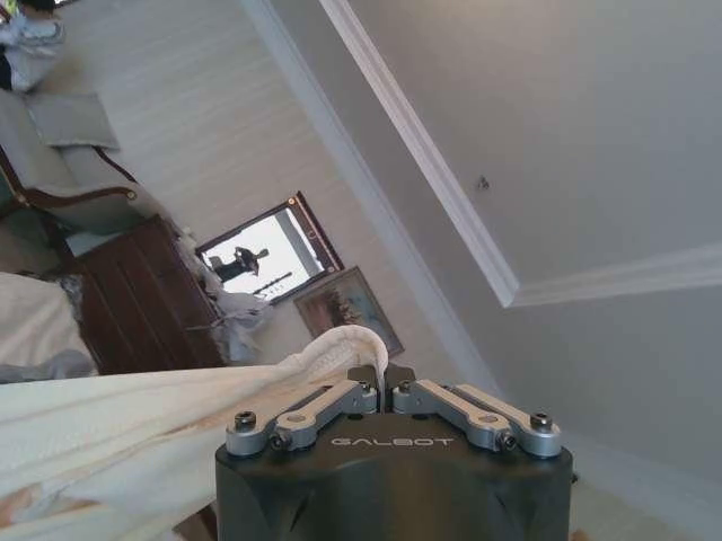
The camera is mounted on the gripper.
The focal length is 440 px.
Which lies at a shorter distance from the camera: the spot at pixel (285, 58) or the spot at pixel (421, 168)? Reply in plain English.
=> The closer one is the spot at pixel (421, 168).
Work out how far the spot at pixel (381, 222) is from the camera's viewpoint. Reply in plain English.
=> 3.76 metres from the camera.
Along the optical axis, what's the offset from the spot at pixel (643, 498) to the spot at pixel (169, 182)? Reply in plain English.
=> It's 1.48 metres farther away.
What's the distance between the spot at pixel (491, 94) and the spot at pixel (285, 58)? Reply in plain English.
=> Close to 2.42 metres.
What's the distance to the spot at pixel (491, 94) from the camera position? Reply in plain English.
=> That's 2.05 metres.
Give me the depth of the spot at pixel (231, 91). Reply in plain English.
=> 3.75 metres.
